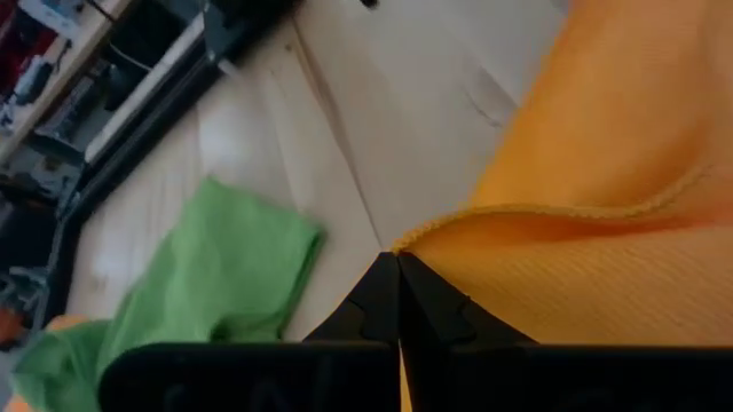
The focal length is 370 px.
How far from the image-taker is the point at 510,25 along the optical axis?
7.52 inches

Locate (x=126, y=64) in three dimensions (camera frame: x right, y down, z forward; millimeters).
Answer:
(-1250, -745, 1888)

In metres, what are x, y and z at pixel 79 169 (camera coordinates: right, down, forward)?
(-0.393, -0.053, 0.497)

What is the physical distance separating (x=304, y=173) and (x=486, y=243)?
0.141m

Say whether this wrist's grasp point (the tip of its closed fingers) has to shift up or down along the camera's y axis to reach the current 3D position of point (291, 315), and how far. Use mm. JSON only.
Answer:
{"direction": "down", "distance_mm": 41}

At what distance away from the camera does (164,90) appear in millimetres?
424

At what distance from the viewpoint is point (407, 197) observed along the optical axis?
190mm

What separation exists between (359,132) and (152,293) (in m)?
0.195

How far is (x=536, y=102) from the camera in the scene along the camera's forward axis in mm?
158

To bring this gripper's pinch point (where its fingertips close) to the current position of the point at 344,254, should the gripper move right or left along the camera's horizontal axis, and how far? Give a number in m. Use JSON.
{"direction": "left", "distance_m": 0.024}

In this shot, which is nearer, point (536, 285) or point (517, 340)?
point (517, 340)

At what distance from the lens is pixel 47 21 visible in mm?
1486

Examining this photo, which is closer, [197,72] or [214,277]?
[214,277]

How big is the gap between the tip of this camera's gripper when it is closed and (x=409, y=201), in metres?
0.083

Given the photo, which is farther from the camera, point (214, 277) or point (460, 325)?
point (214, 277)

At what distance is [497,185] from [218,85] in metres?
0.329

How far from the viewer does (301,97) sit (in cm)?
27.9

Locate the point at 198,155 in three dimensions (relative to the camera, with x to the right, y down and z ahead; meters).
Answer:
(-0.161, -0.051, 0.349)

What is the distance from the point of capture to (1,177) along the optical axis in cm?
176.6

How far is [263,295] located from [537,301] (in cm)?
15.0

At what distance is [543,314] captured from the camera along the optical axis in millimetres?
125

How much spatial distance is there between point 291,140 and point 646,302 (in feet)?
0.735

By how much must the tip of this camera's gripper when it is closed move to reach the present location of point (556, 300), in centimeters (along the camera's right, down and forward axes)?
(5.2, 1.1, 1.4)

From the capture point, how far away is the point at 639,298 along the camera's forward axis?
0.375 feet

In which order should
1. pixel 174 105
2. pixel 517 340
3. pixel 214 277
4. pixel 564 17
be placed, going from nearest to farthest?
pixel 517 340 → pixel 564 17 → pixel 214 277 → pixel 174 105

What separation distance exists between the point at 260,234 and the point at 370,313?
18.7 cm

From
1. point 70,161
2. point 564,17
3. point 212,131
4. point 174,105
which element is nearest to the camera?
point 564,17
